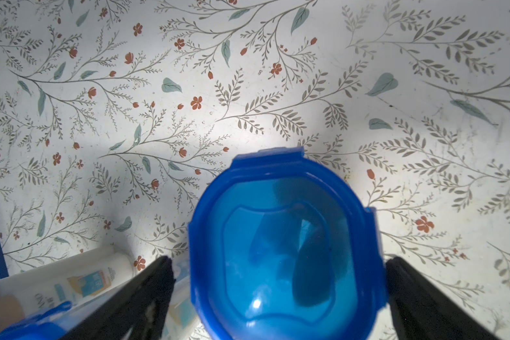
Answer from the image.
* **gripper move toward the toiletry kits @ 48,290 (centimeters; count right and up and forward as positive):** (-21.1, -10.9, 5.6)
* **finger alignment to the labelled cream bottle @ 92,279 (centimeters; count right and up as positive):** (-20.0, -13.2)
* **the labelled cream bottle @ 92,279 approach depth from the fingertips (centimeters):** 8.1
